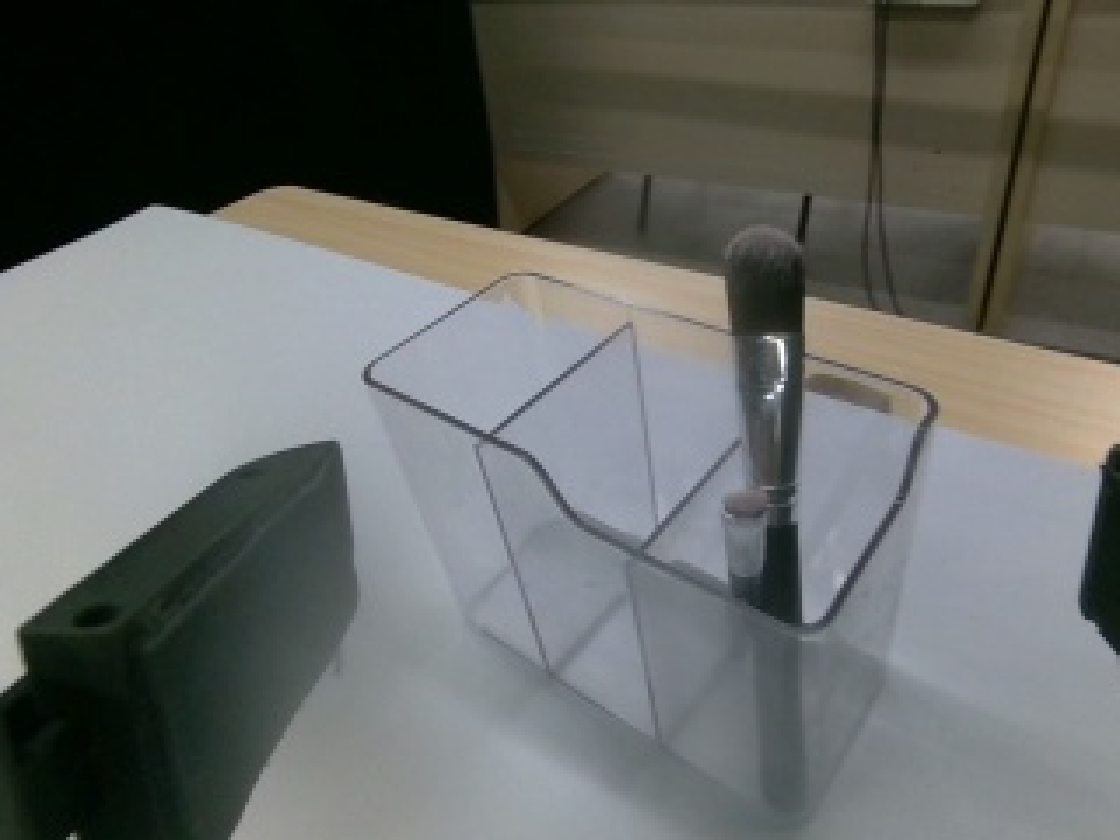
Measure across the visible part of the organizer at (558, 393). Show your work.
Real size: about 11.0 cm
Edges: (576, 686), (685, 320)
Size in the image = sqrt((685 - 576)^2 + (686 - 320)^2) = 382 px
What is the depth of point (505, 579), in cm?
21.0
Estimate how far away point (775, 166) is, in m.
1.450
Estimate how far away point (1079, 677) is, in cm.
21.7
